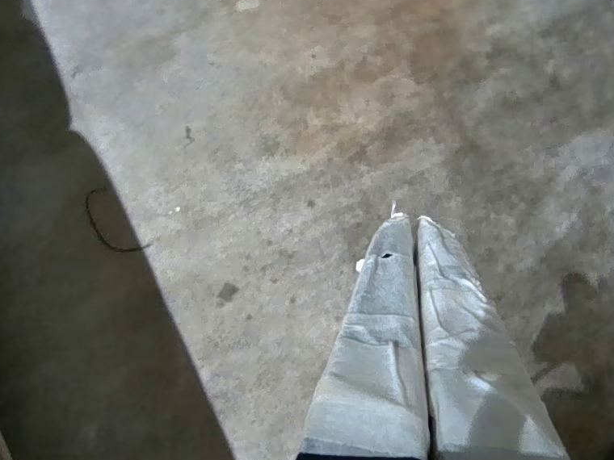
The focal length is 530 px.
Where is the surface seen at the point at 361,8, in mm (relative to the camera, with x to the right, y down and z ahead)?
(66, -260, 626)

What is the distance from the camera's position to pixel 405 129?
0.60 meters

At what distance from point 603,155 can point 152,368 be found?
567 millimetres

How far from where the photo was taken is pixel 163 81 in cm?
64.4

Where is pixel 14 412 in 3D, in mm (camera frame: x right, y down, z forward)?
(-327, 208, 614)

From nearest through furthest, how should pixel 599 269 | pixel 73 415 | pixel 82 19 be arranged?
1. pixel 599 269
2. pixel 73 415
3. pixel 82 19

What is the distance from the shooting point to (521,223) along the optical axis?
22.51 inches

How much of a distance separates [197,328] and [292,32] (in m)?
0.36

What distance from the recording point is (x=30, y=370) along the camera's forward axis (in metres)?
0.62

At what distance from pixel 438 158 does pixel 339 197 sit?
121 mm

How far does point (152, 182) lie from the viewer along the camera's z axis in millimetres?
629

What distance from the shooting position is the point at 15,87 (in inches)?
26.32

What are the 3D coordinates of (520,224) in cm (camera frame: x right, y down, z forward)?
(24.2, -0.6, 57.2)

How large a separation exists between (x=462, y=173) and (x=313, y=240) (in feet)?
0.61

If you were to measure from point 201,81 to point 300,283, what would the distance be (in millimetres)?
265

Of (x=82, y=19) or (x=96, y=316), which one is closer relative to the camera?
(x=96, y=316)

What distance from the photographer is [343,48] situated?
0.62 metres

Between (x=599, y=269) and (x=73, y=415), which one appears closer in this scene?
(x=599, y=269)

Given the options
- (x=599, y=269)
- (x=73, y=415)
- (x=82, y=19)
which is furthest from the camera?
(x=82, y=19)

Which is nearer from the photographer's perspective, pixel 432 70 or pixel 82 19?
pixel 432 70

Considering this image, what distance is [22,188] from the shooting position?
0.65 meters

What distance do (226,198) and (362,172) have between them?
0.16 metres

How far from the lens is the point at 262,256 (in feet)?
1.97
